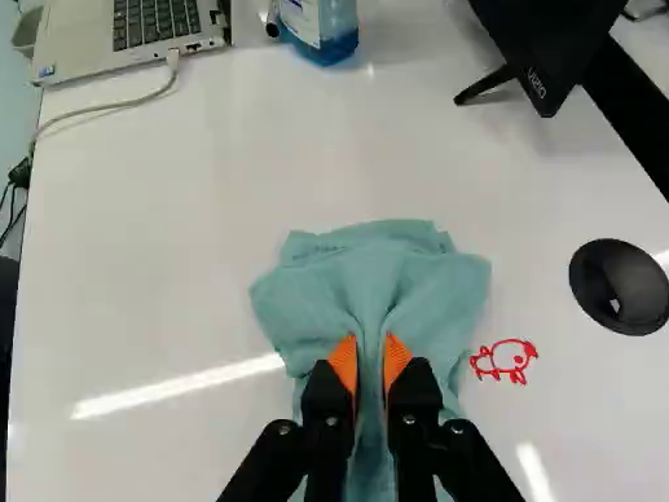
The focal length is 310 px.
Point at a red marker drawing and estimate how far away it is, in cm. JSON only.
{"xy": [506, 360], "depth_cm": 24.1}
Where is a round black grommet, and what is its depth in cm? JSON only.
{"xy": [620, 289], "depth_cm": 26.3}
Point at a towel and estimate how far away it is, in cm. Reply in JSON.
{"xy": [381, 278], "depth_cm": 20.1}
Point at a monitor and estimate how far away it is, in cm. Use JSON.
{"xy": [549, 27], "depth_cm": 24.5}
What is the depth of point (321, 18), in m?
0.31
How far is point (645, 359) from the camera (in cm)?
24.3
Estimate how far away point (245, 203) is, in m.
0.29
